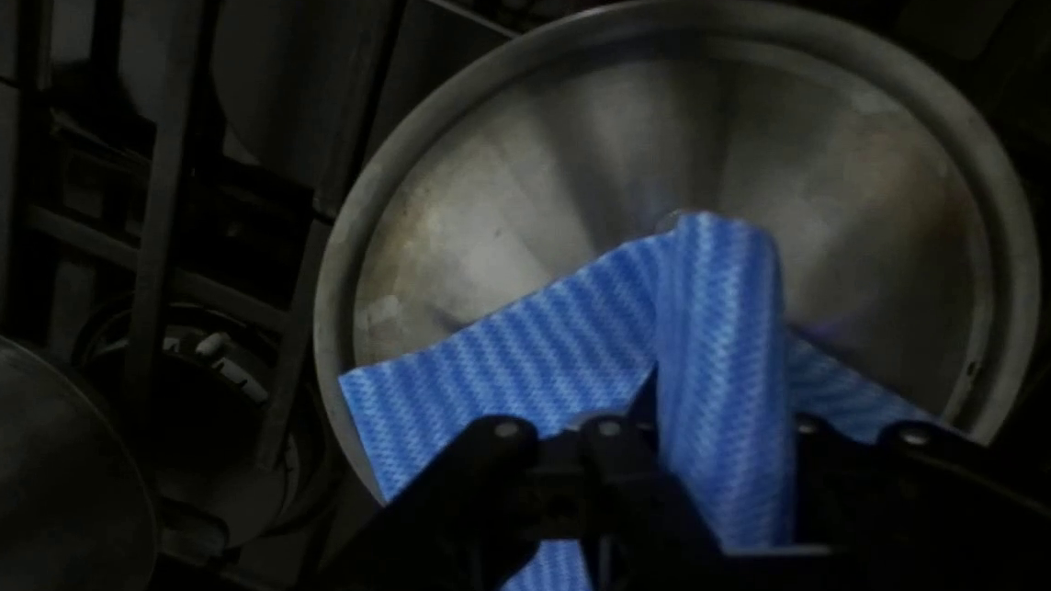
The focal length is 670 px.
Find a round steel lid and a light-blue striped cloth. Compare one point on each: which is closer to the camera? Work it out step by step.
Round steel lid: at (526, 235), depth ~ 18.6 cm
Light-blue striped cloth: at (728, 335), depth ~ 12.9 cm
Compare the depths: 12.9 < 18.6
Closer: light-blue striped cloth
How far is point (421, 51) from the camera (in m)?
0.21
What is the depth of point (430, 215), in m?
0.19
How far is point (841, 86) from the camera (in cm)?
17.0
